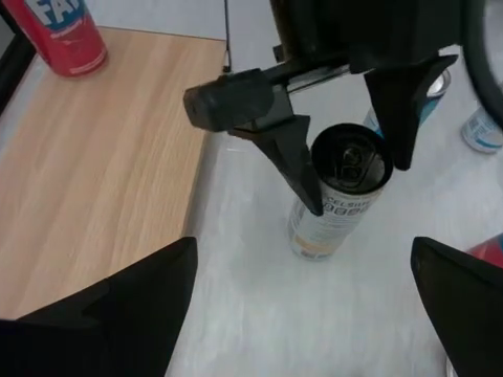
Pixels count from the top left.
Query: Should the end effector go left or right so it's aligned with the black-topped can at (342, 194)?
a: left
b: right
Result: b
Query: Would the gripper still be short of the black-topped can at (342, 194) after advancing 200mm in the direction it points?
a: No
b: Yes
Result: a
